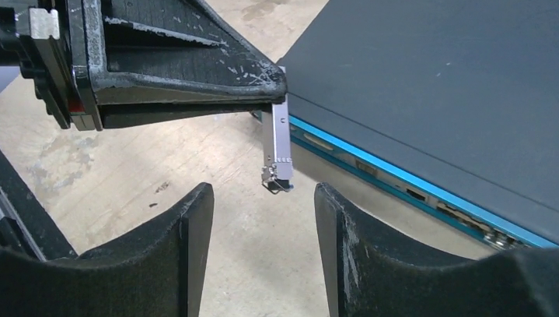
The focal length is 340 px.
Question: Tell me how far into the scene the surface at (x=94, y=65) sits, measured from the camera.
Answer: 10.5 cm

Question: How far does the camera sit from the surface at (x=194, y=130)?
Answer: 32.0 cm

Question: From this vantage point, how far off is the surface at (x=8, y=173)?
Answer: 37.2 cm

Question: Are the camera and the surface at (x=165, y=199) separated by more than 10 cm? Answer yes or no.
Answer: yes

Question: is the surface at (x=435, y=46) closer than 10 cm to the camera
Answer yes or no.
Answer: no

